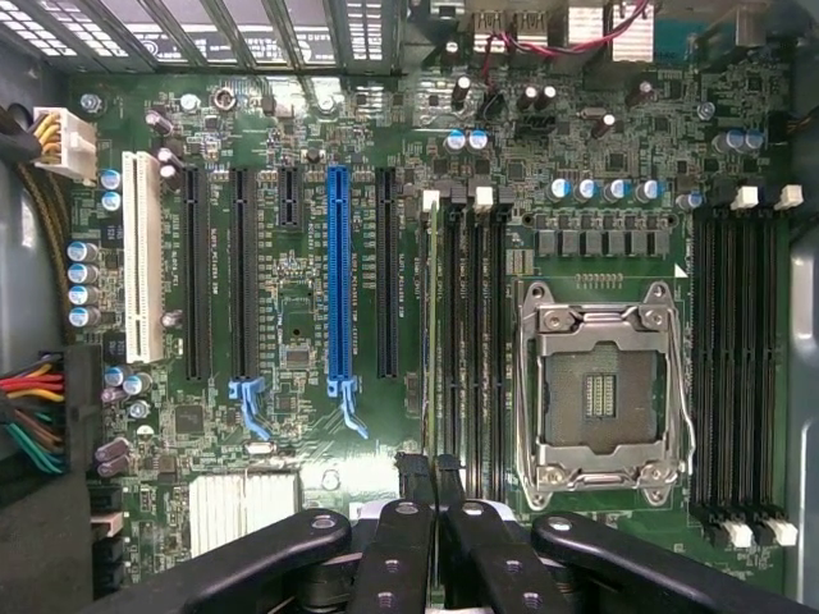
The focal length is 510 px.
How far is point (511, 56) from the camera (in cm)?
21.2
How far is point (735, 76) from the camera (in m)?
0.228
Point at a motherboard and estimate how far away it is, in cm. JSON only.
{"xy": [356, 274], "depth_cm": 22.2}
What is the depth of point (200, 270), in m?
0.215
